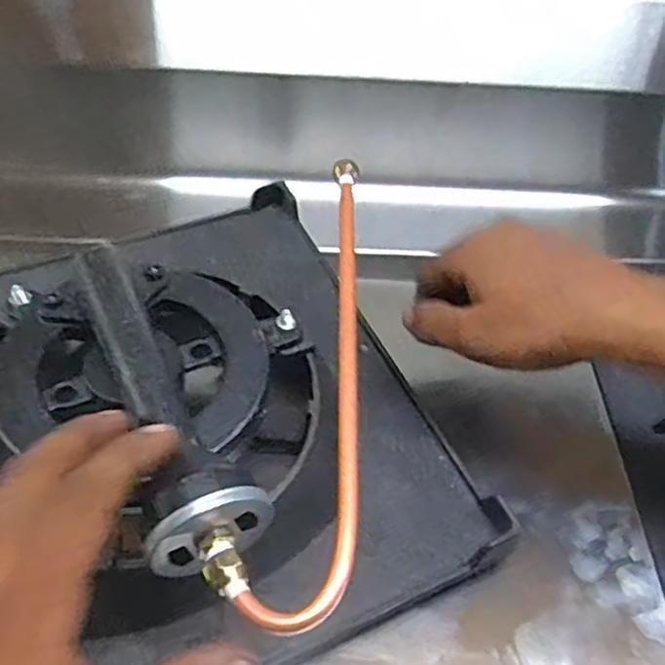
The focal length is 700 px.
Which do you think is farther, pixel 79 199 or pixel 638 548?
pixel 79 199

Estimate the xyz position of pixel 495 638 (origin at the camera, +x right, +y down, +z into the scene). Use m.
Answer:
(0.081, 0.152, 0.347)

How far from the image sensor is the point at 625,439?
0.42 meters

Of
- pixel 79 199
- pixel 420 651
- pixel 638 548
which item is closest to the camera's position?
pixel 420 651

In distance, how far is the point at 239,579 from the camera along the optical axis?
259mm

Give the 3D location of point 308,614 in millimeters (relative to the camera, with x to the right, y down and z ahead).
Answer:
(-9, 102, 251)

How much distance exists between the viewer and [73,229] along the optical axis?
0.51 m

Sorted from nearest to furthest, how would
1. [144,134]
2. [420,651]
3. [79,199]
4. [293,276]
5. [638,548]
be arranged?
1. [420,651]
2. [638,548]
3. [293,276]
4. [79,199]
5. [144,134]

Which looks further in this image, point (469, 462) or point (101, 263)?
point (469, 462)

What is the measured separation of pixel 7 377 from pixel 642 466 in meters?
0.35

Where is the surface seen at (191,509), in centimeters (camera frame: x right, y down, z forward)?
(-5.2, 6.5, 25.6)

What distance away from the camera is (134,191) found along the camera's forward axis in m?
0.54

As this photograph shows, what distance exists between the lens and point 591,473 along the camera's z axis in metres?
0.40

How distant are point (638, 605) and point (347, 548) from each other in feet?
0.61

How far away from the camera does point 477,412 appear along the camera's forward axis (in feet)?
1.41

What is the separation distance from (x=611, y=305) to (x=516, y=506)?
0.13 meters

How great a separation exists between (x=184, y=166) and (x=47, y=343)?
298 mm

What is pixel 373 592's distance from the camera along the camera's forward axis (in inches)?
13.43

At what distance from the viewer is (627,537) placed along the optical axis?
0.38m

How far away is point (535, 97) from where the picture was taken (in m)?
0.53

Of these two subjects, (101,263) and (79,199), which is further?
(79,199)

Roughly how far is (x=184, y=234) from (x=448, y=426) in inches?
8.74
